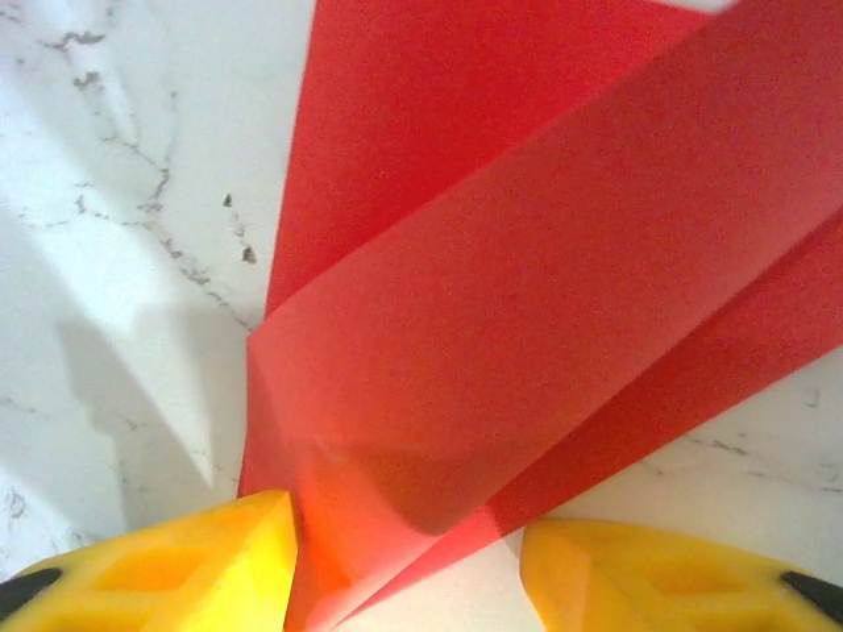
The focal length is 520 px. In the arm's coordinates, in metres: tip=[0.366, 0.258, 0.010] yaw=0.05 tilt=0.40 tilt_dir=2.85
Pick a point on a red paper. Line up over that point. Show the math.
Red paper: at (589, 262)
Spot straight below the gripper: (424, 520)
Offset right in the image ≈ 0.025 m
Offset up in the image ≈ 0.050 m
Image right, in the arm's axes = (cos(yaw), sin(yaw)) = (cos(0.05), sin(0.05)) = (0.999, 0.050)
Image up, in the arm's axes = (-sin(yaw), cos(yaw)) = (-0.050, 0.999)
Move = offset right × image right + offset up × image up = 0.025 × (0.999, 0.050) + 0.050 × (-0.050, 0.999) = (0.022, 0.051) m
Goal = tip + move = (0.366, 0.258) + (0.022, 0.051) = (0.388, 0.309) m
Length of the move = √(0.022² + 0.051²) = 0.056 m
Lined up already (within 0.02 m)? 0.056 ≥ 0.02, so no
